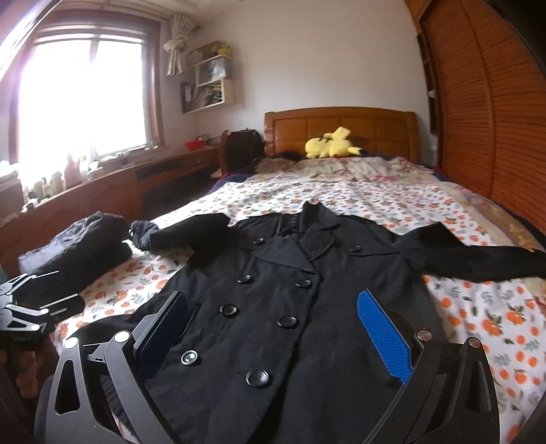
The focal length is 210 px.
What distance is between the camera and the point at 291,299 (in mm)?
309

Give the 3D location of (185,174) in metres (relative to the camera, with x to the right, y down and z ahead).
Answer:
(-0.728, -0.484, 1.590)

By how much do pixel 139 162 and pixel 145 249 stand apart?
142.1 centimetres

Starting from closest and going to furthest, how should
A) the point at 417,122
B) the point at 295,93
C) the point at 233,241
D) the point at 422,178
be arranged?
1. the point at 233,241
2. the point at 422,178
3. the point at 417,122
4. the point at 295,93

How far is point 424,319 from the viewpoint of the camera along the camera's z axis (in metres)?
0.210

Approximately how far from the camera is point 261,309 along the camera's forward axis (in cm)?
29.4

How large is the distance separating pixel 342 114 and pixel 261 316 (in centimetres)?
192.2

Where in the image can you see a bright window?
(82,92)

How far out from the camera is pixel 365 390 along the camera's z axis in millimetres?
145

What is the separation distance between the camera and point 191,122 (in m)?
2.064

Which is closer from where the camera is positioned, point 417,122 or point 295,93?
point 417,122

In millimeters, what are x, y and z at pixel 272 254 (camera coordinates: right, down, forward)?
(-2, 48, 451)

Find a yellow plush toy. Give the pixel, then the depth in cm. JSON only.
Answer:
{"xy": [330, 143], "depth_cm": 159.7}

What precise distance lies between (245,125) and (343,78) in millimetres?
1155

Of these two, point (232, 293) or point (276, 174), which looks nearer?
point (232, 293)

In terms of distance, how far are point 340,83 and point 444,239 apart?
1.895 m

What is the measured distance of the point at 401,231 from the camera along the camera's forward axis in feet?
1.615

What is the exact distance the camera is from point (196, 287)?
350 millimetres

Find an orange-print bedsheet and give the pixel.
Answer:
(485, 321)

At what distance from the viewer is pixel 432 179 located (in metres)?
1.011

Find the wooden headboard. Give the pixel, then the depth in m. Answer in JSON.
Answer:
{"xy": [364, 126], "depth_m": 1.588}
